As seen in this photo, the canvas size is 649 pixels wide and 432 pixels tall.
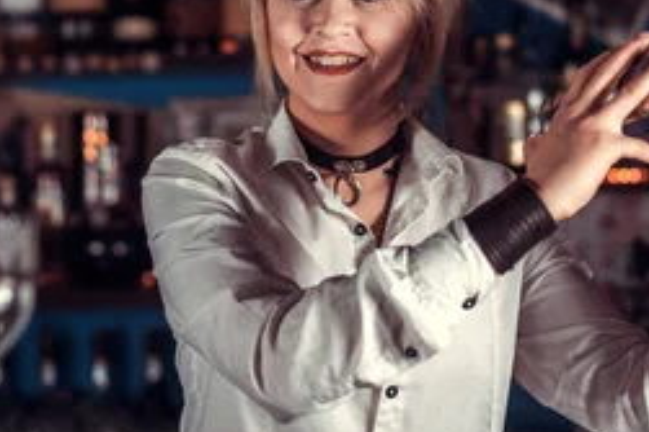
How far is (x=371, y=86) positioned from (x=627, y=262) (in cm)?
239

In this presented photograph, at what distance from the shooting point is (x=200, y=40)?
147 inches

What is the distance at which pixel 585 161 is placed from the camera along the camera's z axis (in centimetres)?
137

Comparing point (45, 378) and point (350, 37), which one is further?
point (45, 378)

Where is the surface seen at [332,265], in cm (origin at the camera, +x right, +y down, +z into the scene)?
(1, 5, 177)

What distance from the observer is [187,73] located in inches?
158

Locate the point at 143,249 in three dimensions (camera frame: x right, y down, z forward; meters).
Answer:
(-0.43, 0.08, 3.82)

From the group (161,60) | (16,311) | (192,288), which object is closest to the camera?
(16,311)

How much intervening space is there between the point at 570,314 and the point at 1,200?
237 centimetres

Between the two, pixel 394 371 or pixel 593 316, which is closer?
pixel 394 371

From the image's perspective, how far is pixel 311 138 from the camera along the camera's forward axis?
1809 mm

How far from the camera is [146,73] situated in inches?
158

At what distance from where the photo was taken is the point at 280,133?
1.79 metres

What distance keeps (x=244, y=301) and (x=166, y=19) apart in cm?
238

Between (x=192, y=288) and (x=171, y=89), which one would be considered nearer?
(x=192, y=288)

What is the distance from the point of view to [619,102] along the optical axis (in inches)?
55.0

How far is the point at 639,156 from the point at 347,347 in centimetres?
33

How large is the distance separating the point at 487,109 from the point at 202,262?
2.34 metres

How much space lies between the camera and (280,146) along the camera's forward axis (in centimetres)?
179

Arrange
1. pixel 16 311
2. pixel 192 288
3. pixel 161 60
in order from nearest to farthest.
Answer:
pixel 16 311 < pixel 192 288 < pixel 161 60

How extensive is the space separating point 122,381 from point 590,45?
1471 millimetres

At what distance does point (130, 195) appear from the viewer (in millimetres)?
3916

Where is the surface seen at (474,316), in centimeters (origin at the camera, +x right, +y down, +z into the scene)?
(16, 11, 173)
